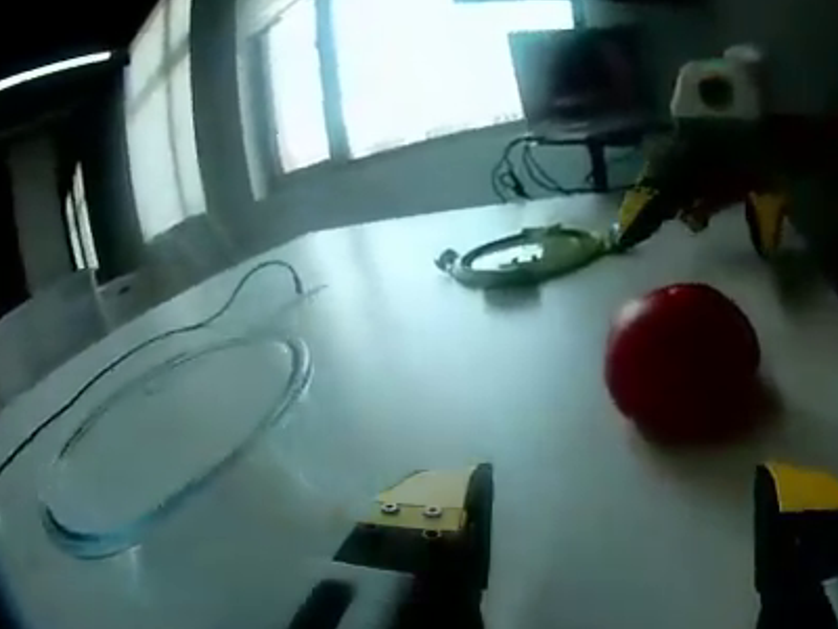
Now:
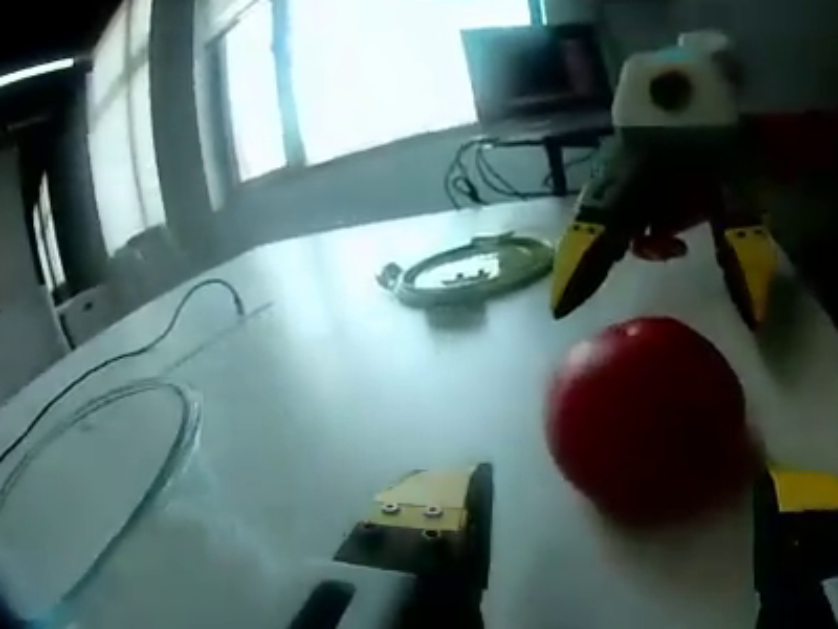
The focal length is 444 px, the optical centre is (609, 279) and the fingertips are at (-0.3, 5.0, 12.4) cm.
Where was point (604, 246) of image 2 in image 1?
[657, 206]
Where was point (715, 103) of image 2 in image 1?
[748, 102]
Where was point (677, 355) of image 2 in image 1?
[708, 308]
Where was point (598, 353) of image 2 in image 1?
[644, 309]
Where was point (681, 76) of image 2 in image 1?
[723, 79]
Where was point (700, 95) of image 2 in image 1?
[737, 95]
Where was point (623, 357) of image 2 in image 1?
[666, 312]
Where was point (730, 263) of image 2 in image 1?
[758, 230]
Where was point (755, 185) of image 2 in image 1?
[780, 179]
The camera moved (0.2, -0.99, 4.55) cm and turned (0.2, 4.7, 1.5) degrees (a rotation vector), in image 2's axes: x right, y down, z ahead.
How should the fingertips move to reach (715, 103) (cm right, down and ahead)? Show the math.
In image 1: (748, 102)
Lens distortion: too large to triangulate
Depth ≈ 23.2 cm
Right of the camera ≈ 6.0 cm
Down from the camera ≈ -9.9 cm
From the fingertips = (right, down, depth) - fingertips = (6.0, -9.9, 23.2) - (-0.3, 5.0, 12.4) = (6.3, -14.9, 10.8) cm
Between the fingers? no
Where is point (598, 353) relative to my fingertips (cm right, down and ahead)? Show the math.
In image 1: (644, 309)
Lens distortion: small
With the camera's turn undone = (644, 309) rotated by (-0.2, -4.7, -1.5) degrees = (608, 310)
Shift in y = 310 - 353 = -43 px
Pixels from centre = 310 - 279 = 31 px
Depth = (focal length · move down - pixels from centre · move ahead) / shift = (444 · (-0.99) - 31 · 4.55) / (-43) = (-439.56 - 141.05) / (-43) = -580.61 / (-43) = 13.5 cm
Right of the camera = (x - centre x) · depth / focal length = (598 - 609) · 13.5 / 444 = -0.3 cm
Down from the camera = (y - centre y) · depth / focal length = (353 - 279) · 13.5 / 444 = 2.2 cm
From the fingertips = (right, down, depth) - fingertips = (-0.3, 2.2, 13.5) - (-0.3, 5.0, 12.4) = (0.0, -2.8, 1.1) cm
Between the fingers? no
